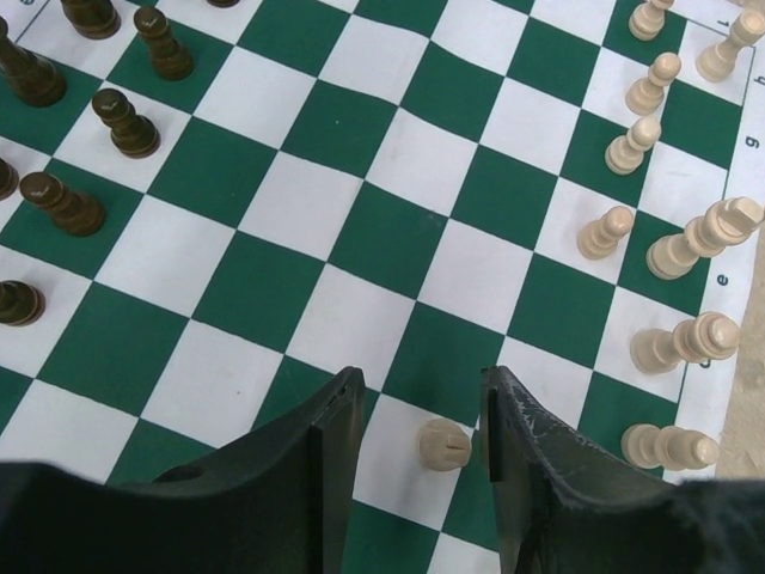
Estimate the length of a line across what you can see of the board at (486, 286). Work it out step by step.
True span ≈ 27.6 cm
Endpoints: (36, 286), (750, 286)
Span in pixels = 750 − 36 = 714 px
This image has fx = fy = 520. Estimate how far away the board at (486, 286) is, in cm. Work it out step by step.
Distance = focal length × true span ÷ span in pixels = 520 × 27.6 ÷ 714 = 20.1 cm
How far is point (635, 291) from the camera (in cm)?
21.1
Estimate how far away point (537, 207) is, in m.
0.214
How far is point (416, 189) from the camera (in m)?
0.208
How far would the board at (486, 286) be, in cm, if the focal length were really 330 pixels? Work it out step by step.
Distance = focal length × true span ÷ span in pixels = 330 × 27.6 ÷ 714 = 12.8 cm
